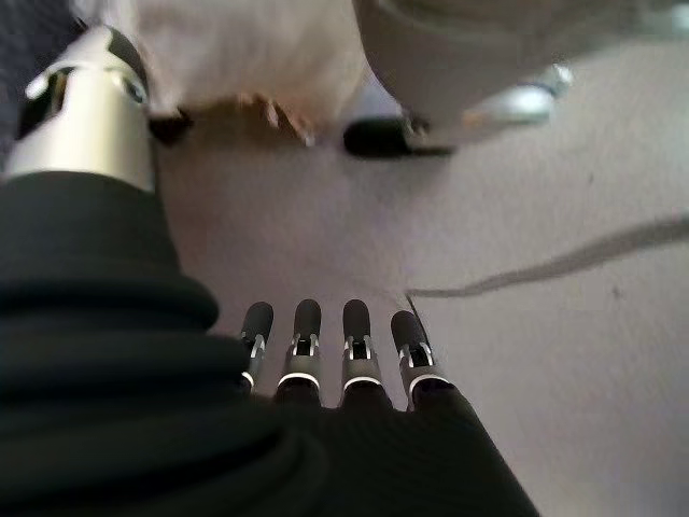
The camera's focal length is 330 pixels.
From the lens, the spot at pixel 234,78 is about 11.1 in away.
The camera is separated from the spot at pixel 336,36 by 13.6 in.
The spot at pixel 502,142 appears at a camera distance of 20.3 in.
